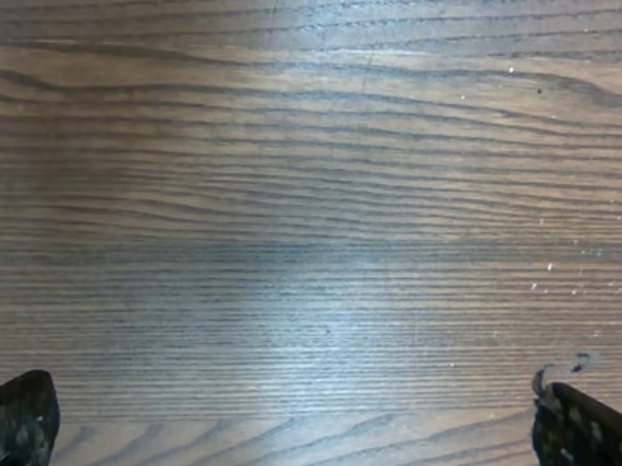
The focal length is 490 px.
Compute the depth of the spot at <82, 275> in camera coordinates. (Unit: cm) 19.2 cm
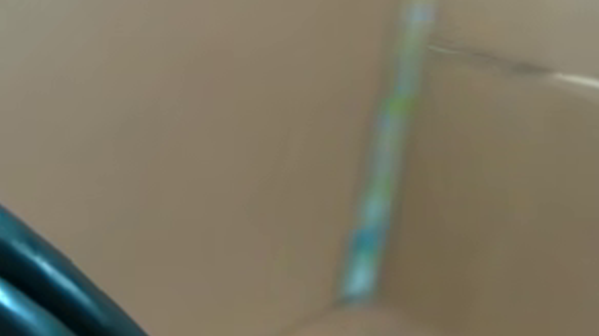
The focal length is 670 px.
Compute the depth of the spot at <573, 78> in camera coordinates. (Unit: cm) 90.9 cm
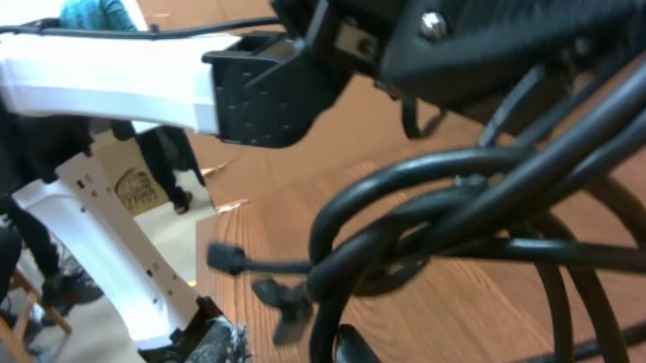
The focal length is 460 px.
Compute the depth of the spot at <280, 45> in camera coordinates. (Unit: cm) 26.5 cm
